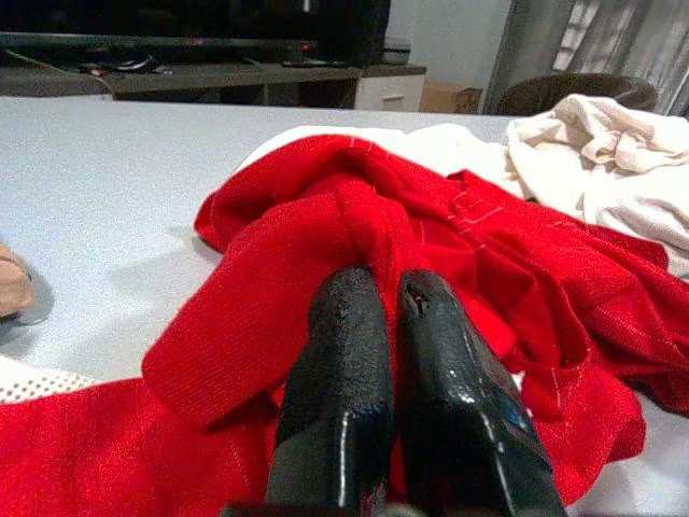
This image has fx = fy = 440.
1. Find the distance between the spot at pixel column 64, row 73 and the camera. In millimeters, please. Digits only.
1066
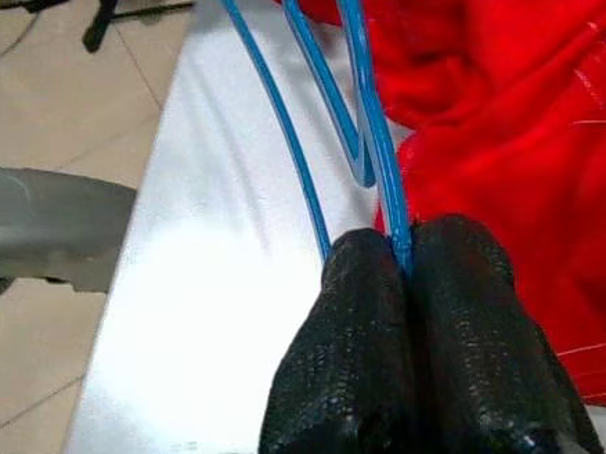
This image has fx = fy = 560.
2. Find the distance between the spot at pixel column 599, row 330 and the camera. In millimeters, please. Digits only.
173
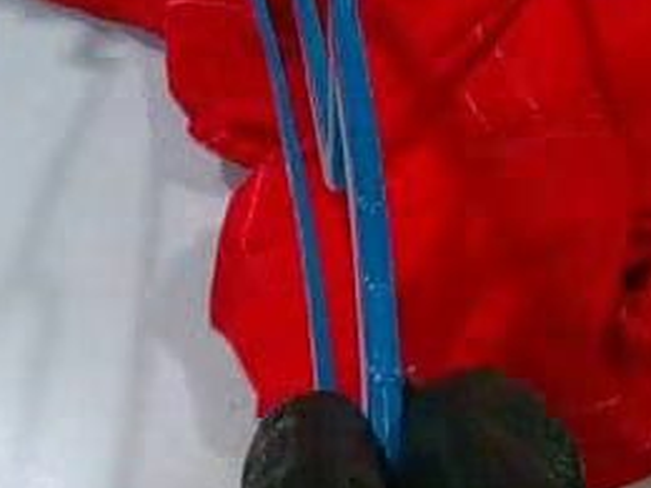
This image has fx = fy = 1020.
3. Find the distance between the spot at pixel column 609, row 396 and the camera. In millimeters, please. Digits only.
249
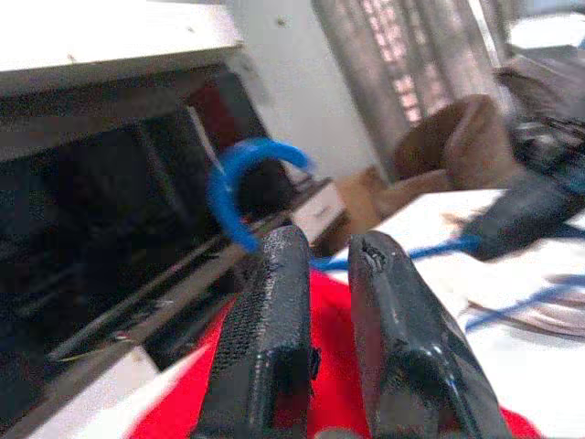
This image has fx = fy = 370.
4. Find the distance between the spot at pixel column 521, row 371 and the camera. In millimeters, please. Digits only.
303
